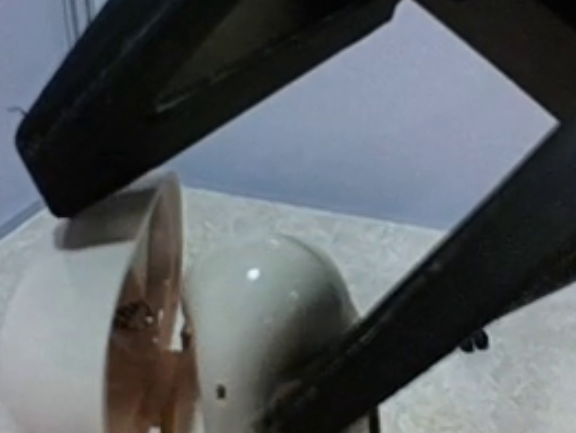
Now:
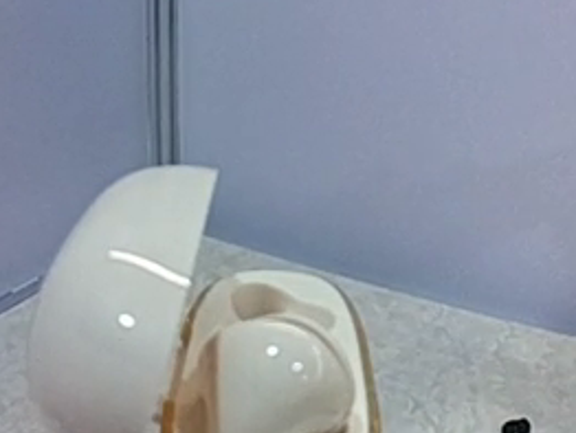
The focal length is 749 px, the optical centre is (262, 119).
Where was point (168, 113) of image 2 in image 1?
hidden
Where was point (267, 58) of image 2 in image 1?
out of view
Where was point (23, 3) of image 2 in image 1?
out of view
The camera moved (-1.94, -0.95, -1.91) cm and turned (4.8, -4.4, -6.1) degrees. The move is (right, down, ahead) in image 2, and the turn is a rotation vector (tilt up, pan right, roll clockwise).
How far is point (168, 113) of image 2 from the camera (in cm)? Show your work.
Same point in image 1: hidden, so can't triangulate
Depth by eye ≈ 106.4 cm
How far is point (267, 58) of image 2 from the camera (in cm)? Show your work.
Same point in image 1: out of view, so can't triangulate
Depth by eye ≈ 96.6 cm
